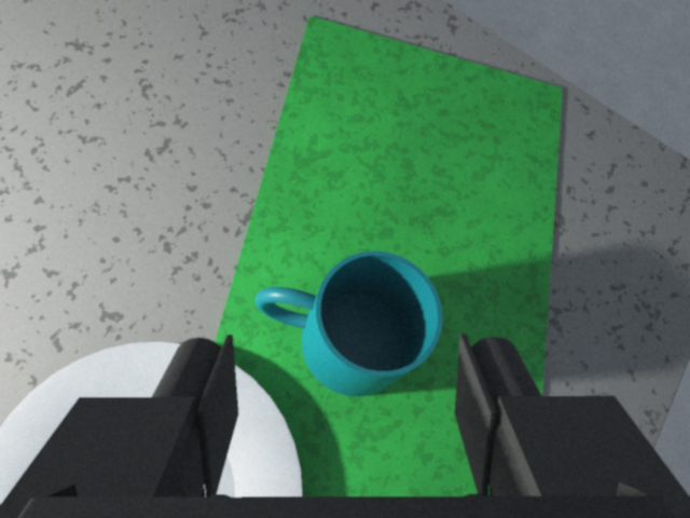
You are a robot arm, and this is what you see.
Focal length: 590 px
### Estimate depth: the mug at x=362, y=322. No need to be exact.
Close to 44 centimeters.

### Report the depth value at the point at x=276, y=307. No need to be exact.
It's 40 centimeters away.

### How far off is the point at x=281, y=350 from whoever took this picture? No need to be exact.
The camera is 42 centimeters from the point at x=281, y=350.

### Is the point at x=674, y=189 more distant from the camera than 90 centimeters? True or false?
false

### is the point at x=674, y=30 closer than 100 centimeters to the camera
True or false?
false

